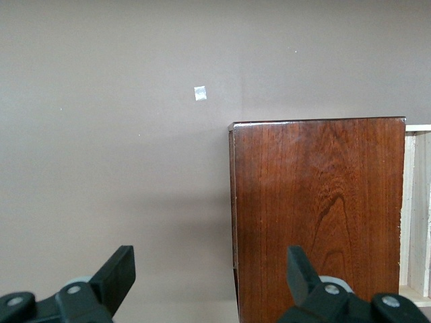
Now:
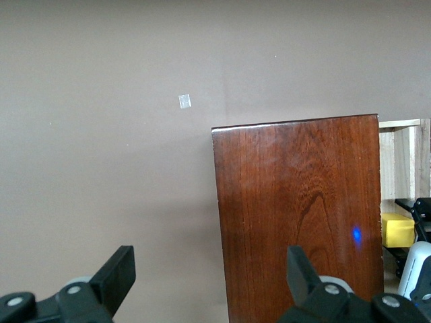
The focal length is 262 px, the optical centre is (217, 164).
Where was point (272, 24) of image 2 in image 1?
[294, 18]
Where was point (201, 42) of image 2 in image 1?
[220, 32]
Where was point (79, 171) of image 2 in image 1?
[88, 159]
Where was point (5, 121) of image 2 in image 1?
[15, 104]
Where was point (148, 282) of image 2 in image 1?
[153, 275]
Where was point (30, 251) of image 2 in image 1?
[35, 238]
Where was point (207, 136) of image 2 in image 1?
[221, 130]
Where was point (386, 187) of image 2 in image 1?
[404, 192]
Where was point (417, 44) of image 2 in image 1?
out of view
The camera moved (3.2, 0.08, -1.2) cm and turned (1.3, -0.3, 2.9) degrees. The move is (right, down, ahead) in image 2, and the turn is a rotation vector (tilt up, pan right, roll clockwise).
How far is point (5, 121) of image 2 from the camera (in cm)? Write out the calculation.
Same point in image 1: (15, 104)
Lens distortion: small
Corrected for the turn = (15, 104) rotated by (-1.3, 0.3, -2.9) degrees = (15, 121)
Shift in x = 15 - 5 = 10 px
Pixels from centre = 15 - 217 = -202 px
Depth = (focal length * move right - pixels from centre * move ahead) / shift = (262 * 3.2 - (-202) * (-1.2)) / 10 = (838.4 - 242.4) / 10 = 596 / 10 = 59.6 cm
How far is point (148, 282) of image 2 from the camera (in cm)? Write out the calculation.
Same point in image 1: (153, 275)
Lens distortion: small
Corrected for the turn = (153, 275) rotated by (-1.3, 0.3, -2.9) degrees = (160, 285)
Shift in x = 160 - 148 = 12 px
Pixels from centre = 160 - 217 = -57 px
Depth = (focal length * move right - pixels from centre * move ahead) / shift = (262 * 3.2 - (-57) * (-1.2)) / 12 = (838.4 - 68.4) / 12 = 770 / 12 = 64.2 cm
